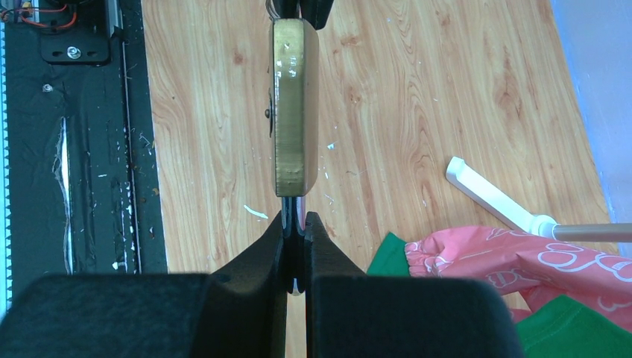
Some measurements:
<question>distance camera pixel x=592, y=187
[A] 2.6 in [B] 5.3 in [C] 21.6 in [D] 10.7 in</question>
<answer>[C]</answer>
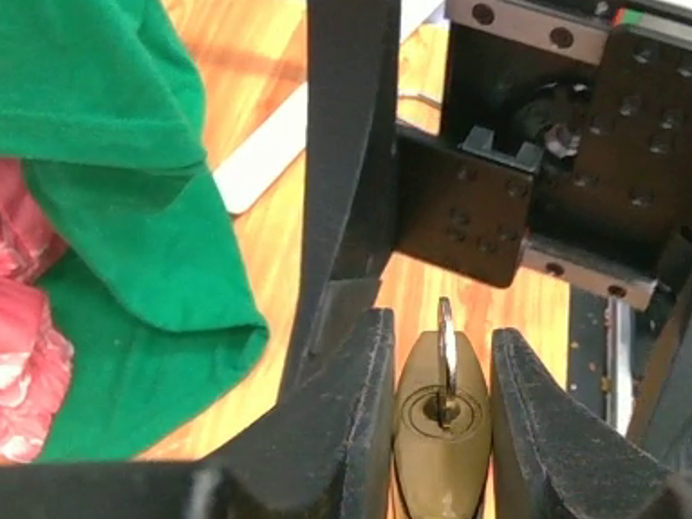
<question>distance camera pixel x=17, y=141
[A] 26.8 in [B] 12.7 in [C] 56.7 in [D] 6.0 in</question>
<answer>[B]</answer>
